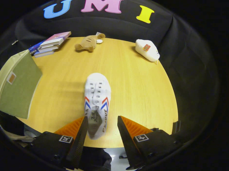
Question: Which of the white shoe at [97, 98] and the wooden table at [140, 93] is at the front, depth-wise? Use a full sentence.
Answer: Between the white shoe at [97, 98] and the wooden table at [140, 93], the lens is nearest to the white shoe.

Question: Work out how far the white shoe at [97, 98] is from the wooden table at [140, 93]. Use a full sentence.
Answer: A straight line from the white shoe at [97, 98] to the wooden table at [140, 93] would be 18 centimetres long.

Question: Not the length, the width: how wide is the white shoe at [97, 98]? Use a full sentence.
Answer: A gripper closing on the white shoe at [97, 98] needs an opening of about 7 centimetres.

